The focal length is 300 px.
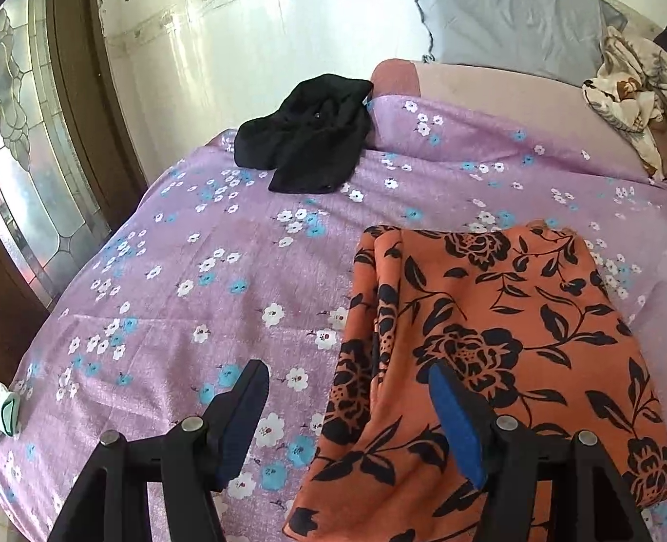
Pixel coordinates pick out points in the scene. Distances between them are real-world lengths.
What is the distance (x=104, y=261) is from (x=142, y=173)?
682 millimetres

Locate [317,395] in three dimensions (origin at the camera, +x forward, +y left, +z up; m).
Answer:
(0.206, 0.012, -0.091)

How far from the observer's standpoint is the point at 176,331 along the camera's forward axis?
0.893 ft

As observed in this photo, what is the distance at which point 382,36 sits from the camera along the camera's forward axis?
0.63 m

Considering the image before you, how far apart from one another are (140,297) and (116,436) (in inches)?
12.73

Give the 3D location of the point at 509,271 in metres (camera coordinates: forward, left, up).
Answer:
(0.230, -0.154, 0.002)

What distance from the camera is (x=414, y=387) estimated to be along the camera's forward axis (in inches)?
6.18

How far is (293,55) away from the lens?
70.6cm

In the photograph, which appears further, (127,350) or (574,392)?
(127,350)

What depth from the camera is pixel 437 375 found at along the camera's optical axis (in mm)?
113

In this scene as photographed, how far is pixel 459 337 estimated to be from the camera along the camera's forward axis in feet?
0.60

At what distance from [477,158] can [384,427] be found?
53.9cm

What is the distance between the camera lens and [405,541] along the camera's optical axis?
3.31 inches

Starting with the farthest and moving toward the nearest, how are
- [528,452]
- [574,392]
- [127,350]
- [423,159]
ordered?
[423,159] > [127,350] > [574,392] > [528,452]

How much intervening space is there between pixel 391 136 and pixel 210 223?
375mm

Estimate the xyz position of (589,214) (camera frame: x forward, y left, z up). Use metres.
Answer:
(0.354, -0.421, 0.102)

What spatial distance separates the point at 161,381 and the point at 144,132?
1073 millimetres

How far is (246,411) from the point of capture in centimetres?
8.6

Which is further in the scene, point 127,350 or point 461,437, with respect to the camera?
point 127,350

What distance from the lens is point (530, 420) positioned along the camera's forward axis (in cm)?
12.3

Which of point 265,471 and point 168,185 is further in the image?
point 168,185

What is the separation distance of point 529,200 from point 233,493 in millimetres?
519

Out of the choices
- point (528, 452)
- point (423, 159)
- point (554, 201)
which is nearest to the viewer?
point (528, 452)
